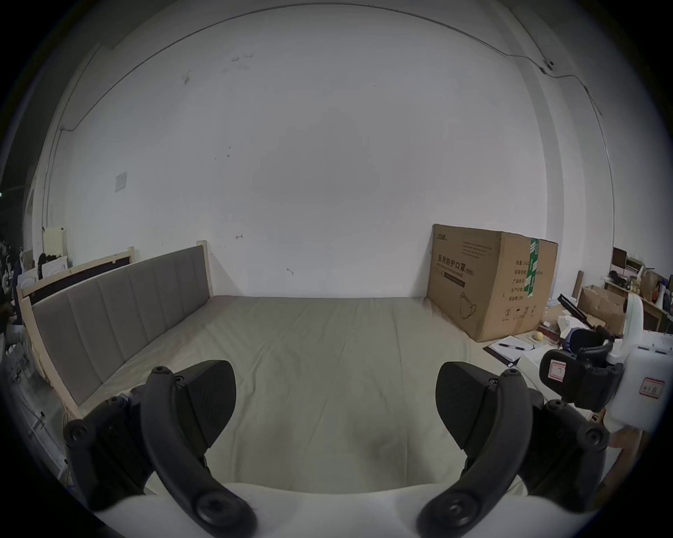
From the viewpoint of this photo, the spot at pixel <499, 249> is 619 mm away.
Relative to the camera, the spot at pixel <284, 423> sits at a depth of 393 mm.
The estimated depth of the spot at pixel <415, 227> from the camera is 1194 mm.
The camera depth at the spot at pixel <204, 194> is 1083 mm.
Between the spot at pixel <299, 413> and the spot at pixel <272, 202>, the distance is 1093 mm.
Comparing the spot at pixel <299, 413> with the spot at pixel <272, 202>, the object at greater depth is the spot at pixel <272, 202>.
The spot at pixel <301, 129> lies at roughly 1020 mm from the camera.
